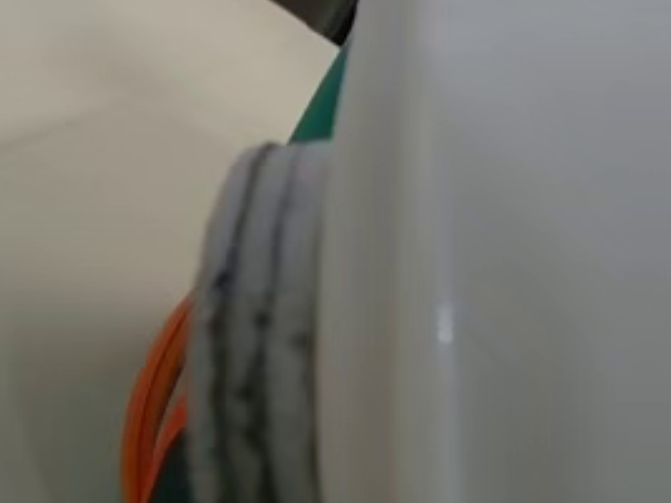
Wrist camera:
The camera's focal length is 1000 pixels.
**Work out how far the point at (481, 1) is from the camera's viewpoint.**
0.071 m

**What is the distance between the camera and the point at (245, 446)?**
0.064 m

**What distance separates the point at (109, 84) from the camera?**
0.468 m

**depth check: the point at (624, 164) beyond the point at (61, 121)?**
Nope

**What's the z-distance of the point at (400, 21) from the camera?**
0.072 m

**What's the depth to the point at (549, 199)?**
0.060 m

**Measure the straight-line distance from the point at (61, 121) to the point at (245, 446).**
0.380 m

